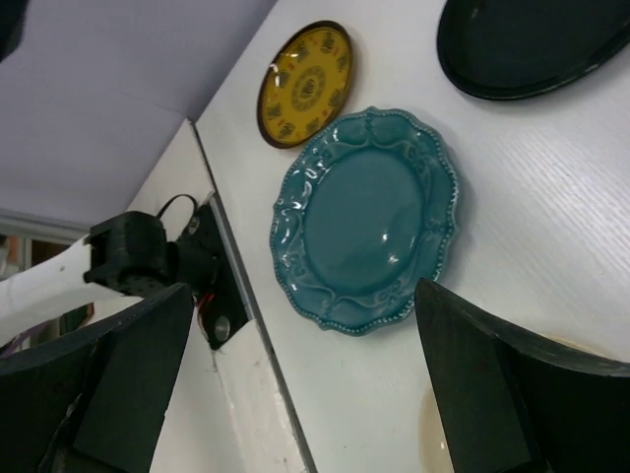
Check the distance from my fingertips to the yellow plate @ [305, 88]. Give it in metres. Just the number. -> 0.366
